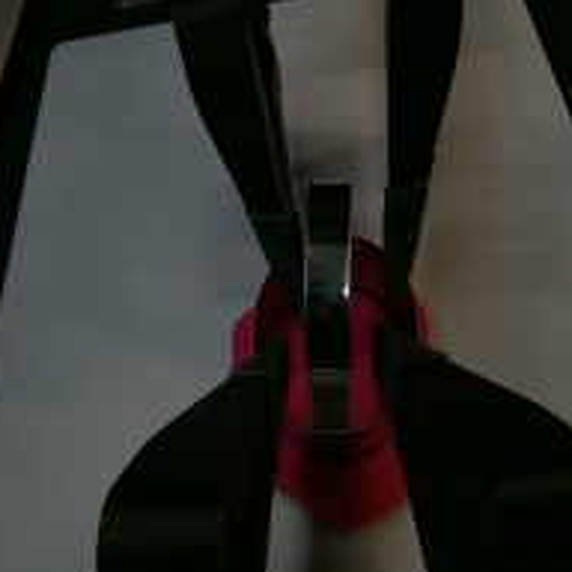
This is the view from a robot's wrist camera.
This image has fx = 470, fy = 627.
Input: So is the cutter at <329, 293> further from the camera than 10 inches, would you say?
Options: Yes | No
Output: No
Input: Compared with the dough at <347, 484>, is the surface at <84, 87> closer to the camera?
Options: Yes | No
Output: No
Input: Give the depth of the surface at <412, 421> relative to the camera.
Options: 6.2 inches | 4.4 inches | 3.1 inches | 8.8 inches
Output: 4.4 inches
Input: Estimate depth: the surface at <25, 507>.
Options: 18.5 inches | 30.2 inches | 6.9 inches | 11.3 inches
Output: 6.9 inches
